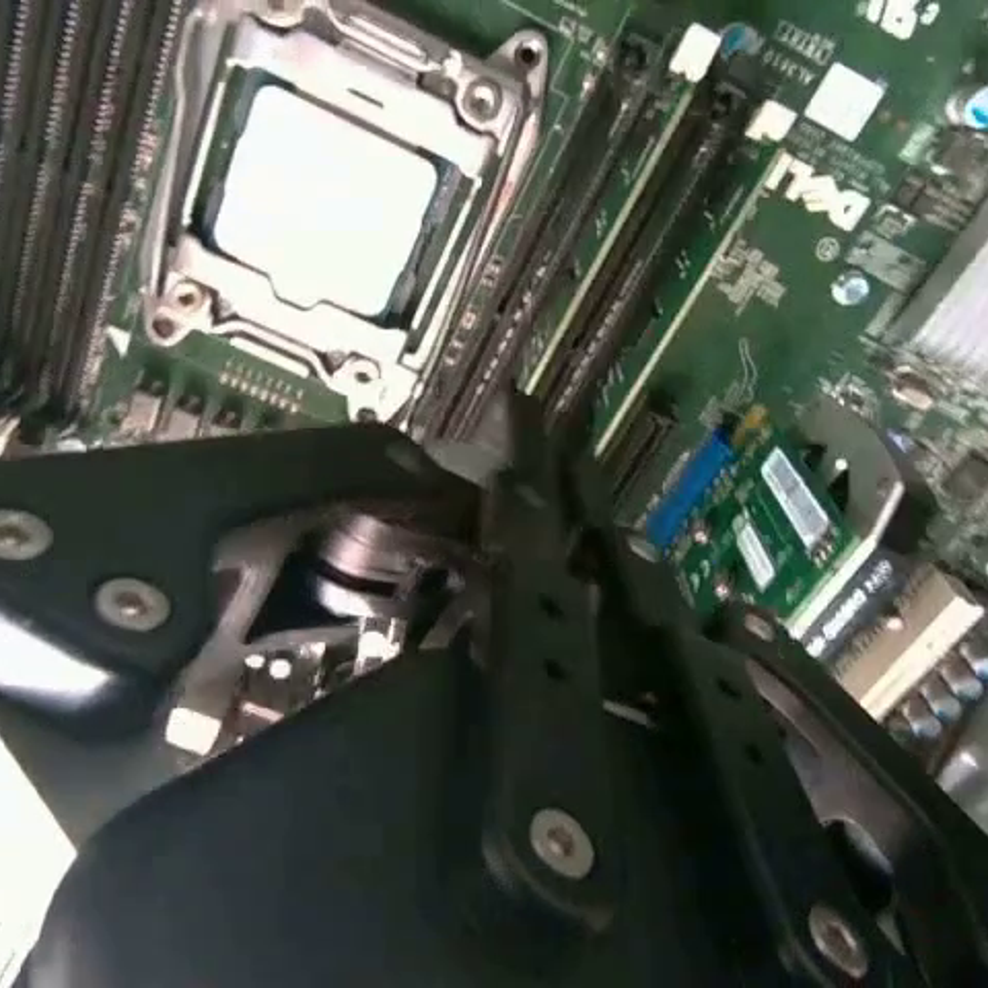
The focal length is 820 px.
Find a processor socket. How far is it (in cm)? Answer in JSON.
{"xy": [365, 153], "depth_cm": 18.0}
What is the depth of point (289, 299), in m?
0.197
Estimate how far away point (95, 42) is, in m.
0.175
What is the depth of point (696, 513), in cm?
21.1
